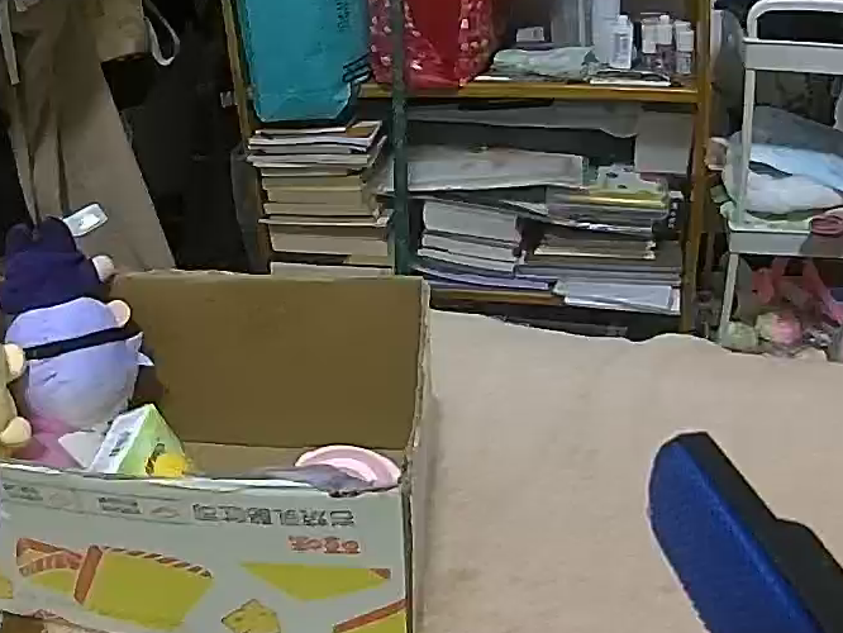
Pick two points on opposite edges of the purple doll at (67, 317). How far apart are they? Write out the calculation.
Real span ≈ 11.1 cm
Opposite edges: (48, 219), (90, 431)
Apparent span = sqrt((90 - 48)^2 + (431 - 219)^2) = 216 px
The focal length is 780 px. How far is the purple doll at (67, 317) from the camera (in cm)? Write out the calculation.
Distance = focal length * real span / apparent span = 780 * 11.1 / 216 = 40.1 cm
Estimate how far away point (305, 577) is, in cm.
26.9
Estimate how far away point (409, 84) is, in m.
1.071
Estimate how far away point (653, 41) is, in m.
1.031
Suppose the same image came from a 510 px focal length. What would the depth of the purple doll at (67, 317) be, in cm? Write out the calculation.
Distance = focal length * real span / apparent span = 510 * 11.1 / 216 = 26.2 cm
